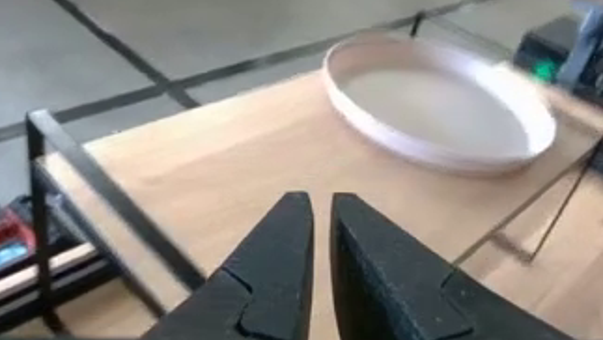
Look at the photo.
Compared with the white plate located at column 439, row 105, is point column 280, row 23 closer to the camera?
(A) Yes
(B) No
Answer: (B) No
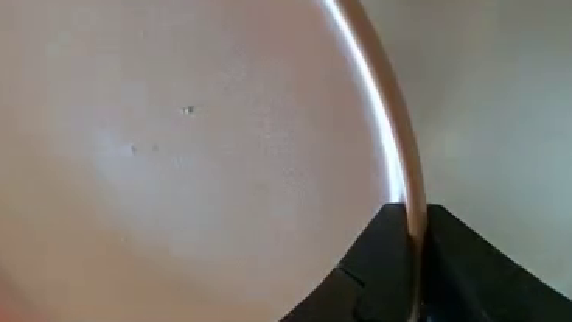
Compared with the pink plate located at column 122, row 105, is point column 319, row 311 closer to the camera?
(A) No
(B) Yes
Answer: (B) Yes
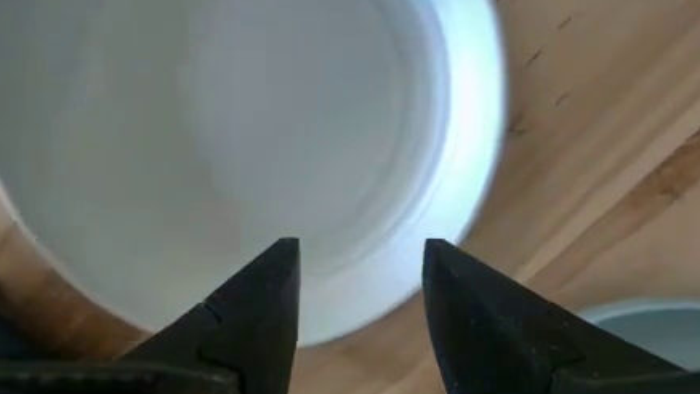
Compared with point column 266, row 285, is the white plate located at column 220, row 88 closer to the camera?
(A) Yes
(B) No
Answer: (B) No
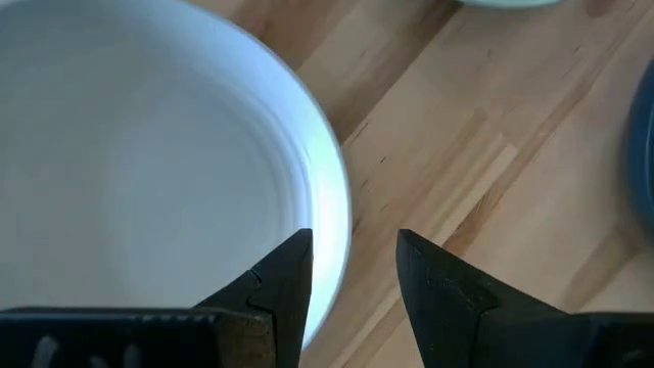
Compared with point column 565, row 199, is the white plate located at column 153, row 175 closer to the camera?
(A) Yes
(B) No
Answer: (A) Yes
